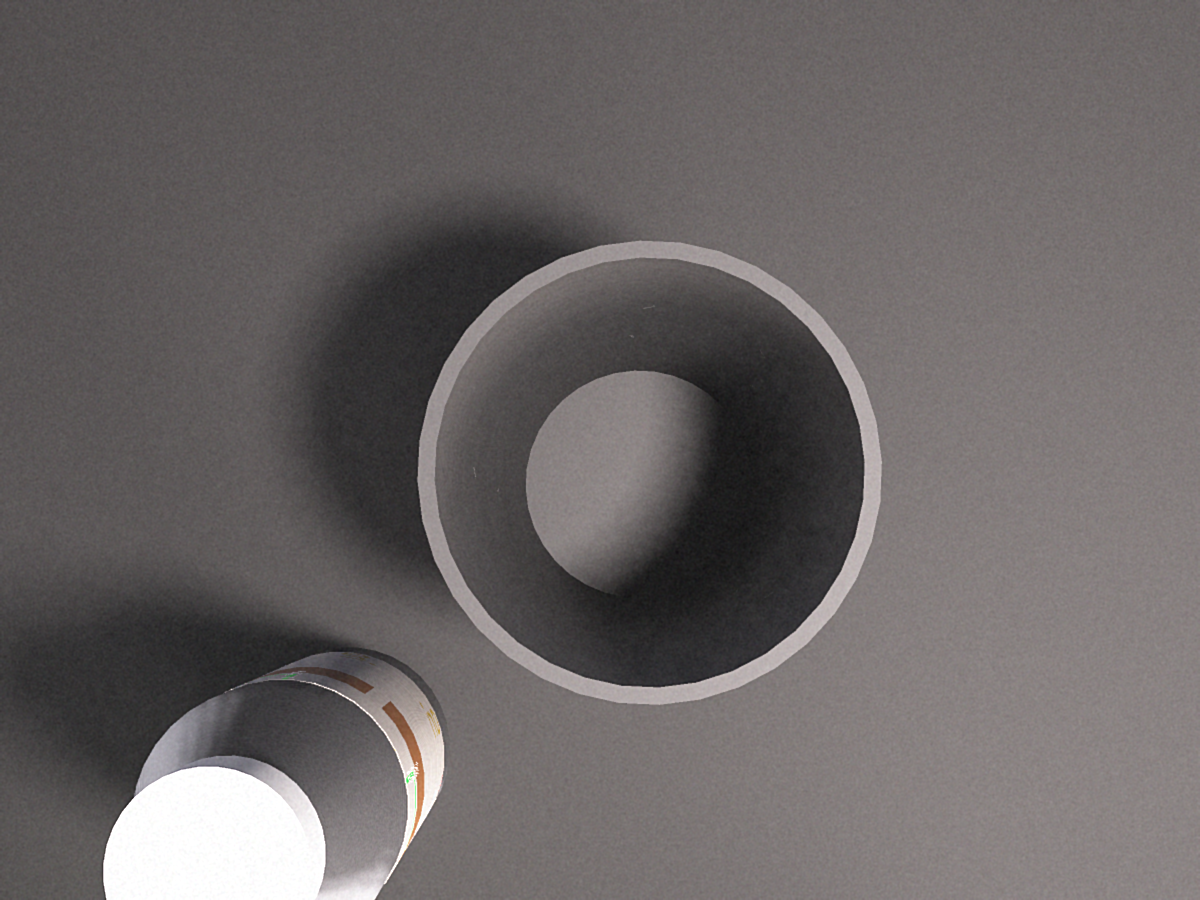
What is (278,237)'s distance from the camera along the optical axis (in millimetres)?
399

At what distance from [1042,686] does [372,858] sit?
175 mm

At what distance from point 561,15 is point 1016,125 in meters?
0.11

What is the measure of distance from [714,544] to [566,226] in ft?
0.26

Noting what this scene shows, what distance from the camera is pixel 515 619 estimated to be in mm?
318

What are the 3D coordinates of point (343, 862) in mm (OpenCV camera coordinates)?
(-41, 65, 277)

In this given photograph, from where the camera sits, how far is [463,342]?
0.31 m

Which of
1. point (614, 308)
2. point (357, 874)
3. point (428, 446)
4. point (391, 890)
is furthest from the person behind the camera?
point (391, 890)

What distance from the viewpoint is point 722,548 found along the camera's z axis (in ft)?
1.29

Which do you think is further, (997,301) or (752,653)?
(997,301)

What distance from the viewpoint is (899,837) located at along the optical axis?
15.47 inches

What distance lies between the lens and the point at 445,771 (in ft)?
1.27

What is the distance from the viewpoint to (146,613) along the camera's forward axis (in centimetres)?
39.5

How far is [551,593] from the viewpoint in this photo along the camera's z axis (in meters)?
0.36

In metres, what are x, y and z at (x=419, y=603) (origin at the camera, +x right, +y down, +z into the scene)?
(-0.041, 0.035, 0.395)

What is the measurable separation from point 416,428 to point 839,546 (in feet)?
0.40

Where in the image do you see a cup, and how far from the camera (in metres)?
[649, 472], 0.393 metres

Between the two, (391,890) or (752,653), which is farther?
(391,890)
